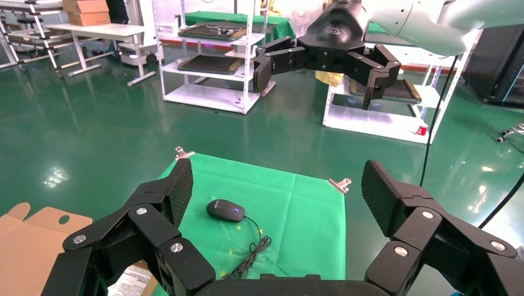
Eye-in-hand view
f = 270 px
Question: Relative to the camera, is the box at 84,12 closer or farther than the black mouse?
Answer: farther

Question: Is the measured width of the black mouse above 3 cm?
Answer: yes

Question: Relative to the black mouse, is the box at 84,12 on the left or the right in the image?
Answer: left

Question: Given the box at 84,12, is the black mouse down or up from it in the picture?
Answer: down

